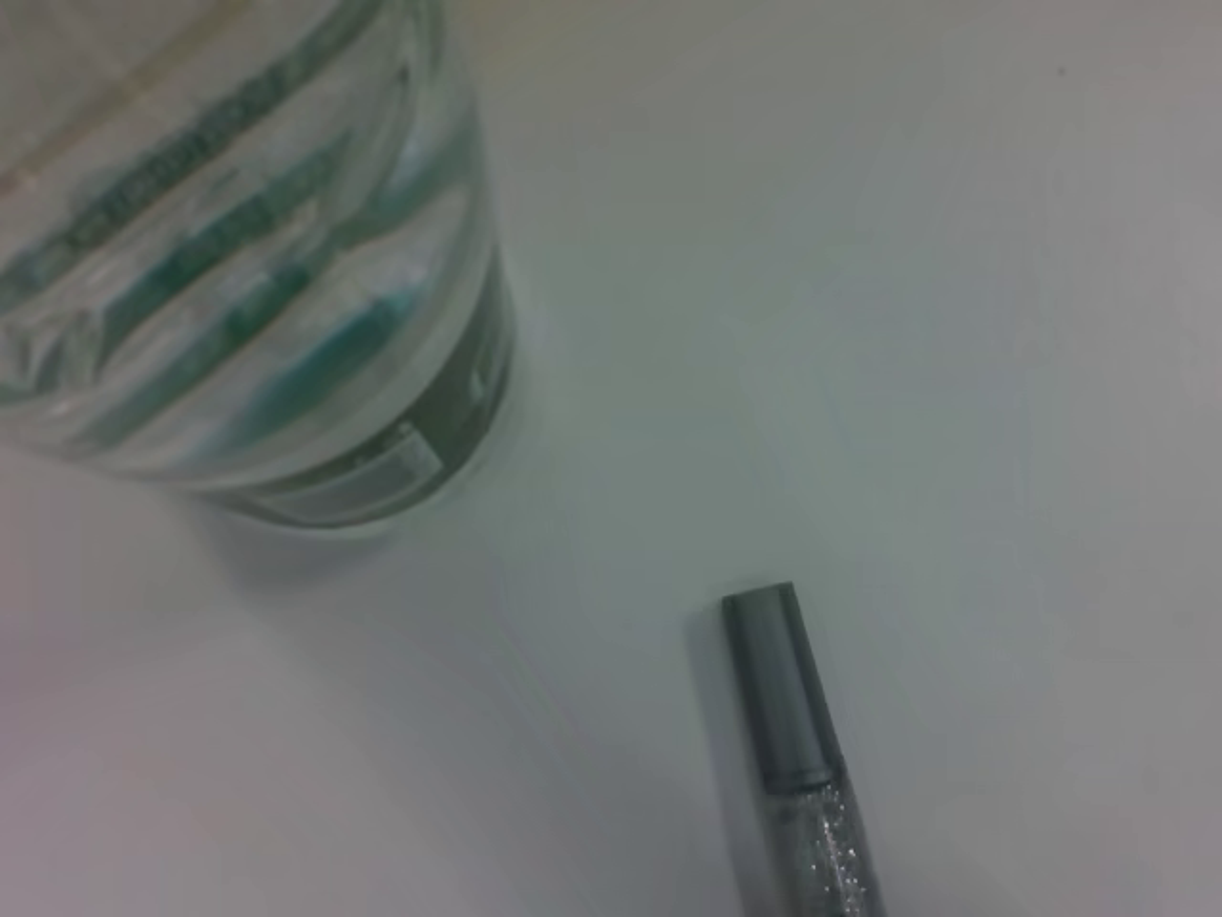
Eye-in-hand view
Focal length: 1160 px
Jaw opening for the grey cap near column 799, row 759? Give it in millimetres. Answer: Best guess: 13 millimetres.
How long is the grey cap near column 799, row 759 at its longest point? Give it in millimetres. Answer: close to 33 millimetres
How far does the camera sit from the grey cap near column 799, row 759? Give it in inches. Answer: Roughly 7.6 inches from the viewpoint.
